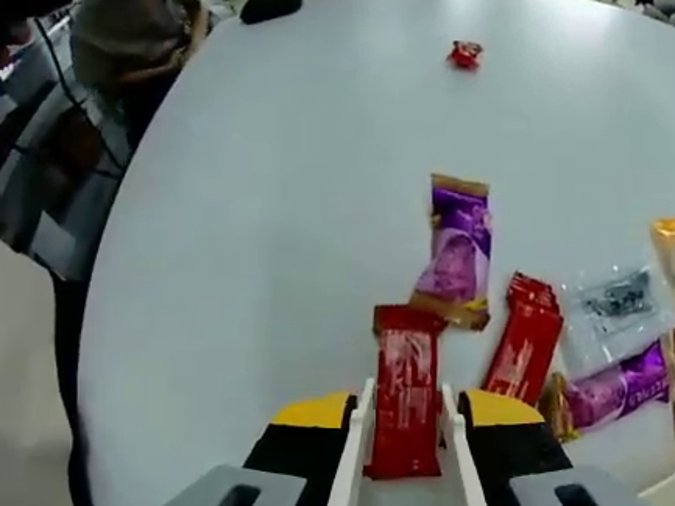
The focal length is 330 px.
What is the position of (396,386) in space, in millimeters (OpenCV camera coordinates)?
(24, 59, 135)

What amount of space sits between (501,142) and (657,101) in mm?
226

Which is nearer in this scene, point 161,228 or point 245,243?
point 245,243

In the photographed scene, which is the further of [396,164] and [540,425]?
[396,164]

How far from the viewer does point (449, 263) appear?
14.9 cm

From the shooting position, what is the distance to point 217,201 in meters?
0.22

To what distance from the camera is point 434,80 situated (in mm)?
244

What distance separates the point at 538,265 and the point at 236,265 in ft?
0.57

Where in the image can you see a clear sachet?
[616,298]

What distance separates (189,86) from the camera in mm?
330

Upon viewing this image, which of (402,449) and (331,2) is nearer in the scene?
(402,449)

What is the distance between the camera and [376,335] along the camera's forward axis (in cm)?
15.9

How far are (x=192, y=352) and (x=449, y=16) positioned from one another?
1.393 feet

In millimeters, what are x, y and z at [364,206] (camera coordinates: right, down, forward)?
(16, -28, 196)

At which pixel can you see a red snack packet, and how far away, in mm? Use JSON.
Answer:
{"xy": [407, 391], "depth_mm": 133}

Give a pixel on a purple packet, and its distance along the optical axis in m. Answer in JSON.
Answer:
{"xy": [457, 253], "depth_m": 0.150}

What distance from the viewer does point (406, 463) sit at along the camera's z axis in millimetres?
119

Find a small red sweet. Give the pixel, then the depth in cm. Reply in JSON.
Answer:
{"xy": [465, 52], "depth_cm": 24.1}

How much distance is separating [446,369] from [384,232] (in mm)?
83

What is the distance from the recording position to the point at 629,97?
20.0 centimetres

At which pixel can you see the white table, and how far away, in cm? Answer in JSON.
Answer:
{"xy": [276, 198], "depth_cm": 21.4}

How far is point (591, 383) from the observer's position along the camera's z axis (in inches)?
4.41
